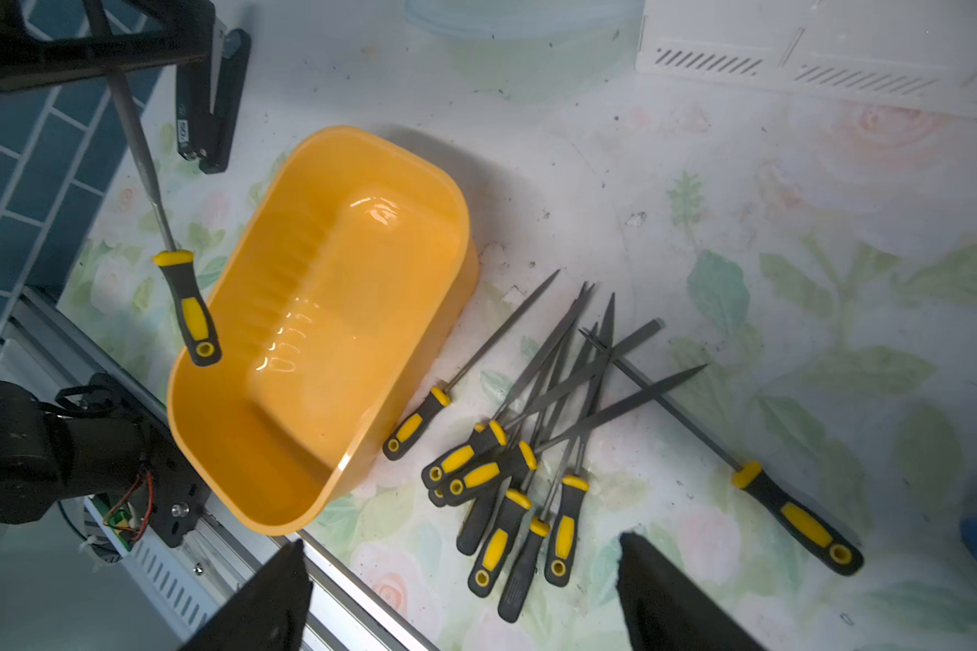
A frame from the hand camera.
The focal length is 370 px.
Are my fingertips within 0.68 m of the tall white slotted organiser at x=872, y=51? Yes.
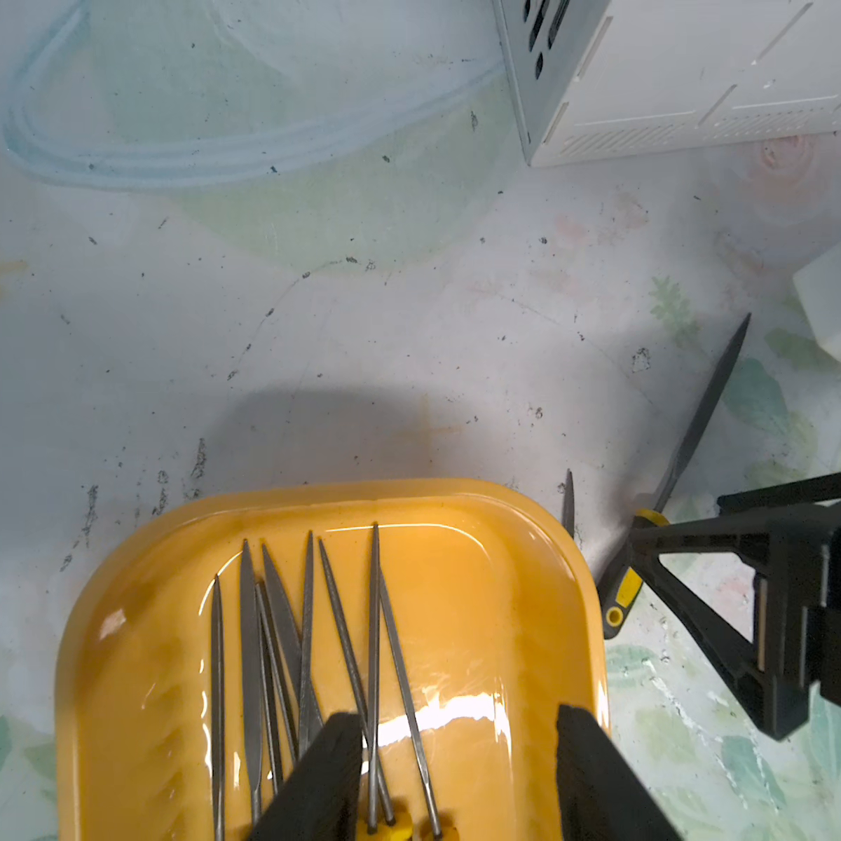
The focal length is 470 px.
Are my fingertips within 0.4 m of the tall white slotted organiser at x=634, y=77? Yes.
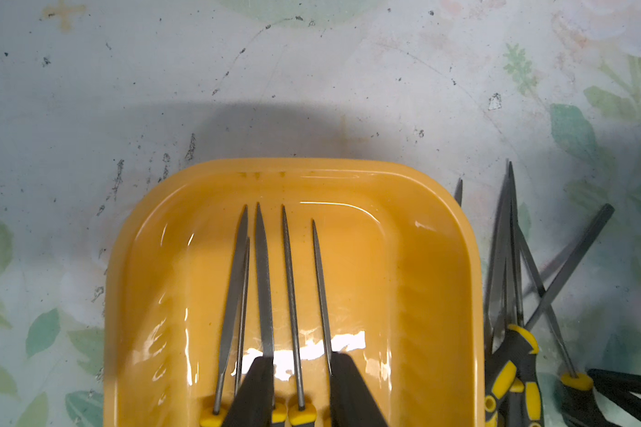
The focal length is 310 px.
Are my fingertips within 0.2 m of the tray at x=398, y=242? Yes.
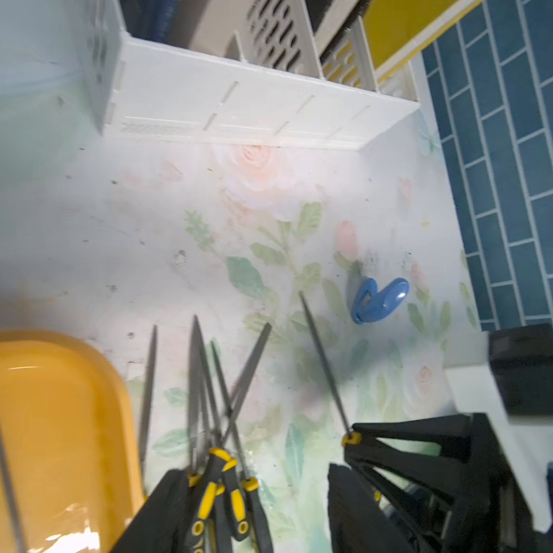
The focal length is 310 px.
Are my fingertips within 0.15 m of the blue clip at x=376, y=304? No.
